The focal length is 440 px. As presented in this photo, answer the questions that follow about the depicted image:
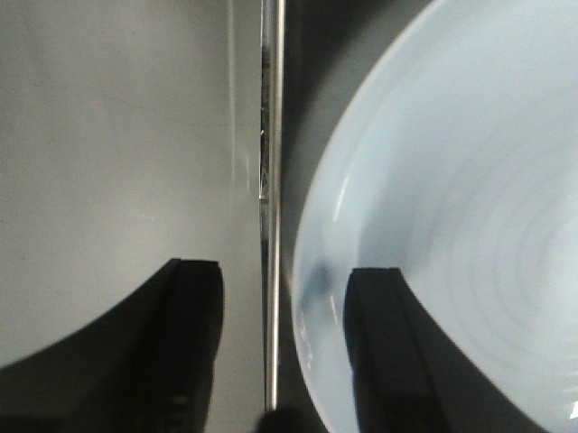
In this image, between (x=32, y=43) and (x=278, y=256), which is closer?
(x=278, y=256)

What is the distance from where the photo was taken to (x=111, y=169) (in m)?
0.89

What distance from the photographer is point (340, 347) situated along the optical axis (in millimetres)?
133

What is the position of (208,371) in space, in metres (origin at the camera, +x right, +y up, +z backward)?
(-0.015, -0.037, -0.096)

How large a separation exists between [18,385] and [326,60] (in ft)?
0.30

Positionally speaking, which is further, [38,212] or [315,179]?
[38,212]

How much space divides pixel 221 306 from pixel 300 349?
2.9cm

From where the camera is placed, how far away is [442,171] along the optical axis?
0.404 ft

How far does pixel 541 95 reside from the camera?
0.383 feet

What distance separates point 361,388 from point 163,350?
39mm

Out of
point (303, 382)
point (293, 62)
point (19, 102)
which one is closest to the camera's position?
point (293, 62)

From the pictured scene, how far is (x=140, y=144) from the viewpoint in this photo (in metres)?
0.86

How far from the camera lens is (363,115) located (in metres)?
0.12

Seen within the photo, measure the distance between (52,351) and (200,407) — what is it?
3.2cm

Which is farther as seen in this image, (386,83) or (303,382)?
(303,382)

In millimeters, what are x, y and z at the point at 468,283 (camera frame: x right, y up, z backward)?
(57, -26, -136)

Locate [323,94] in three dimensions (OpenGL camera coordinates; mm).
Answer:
(11, 26, -113)

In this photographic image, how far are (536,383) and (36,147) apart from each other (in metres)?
1.03

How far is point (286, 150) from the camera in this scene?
0.388 ft

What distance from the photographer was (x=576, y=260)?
0.431ft

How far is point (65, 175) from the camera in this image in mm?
948

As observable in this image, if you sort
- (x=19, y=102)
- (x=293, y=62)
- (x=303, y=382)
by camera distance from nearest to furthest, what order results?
(x=293, y=62) → (x=303, y=382) → (x=19, y=102)
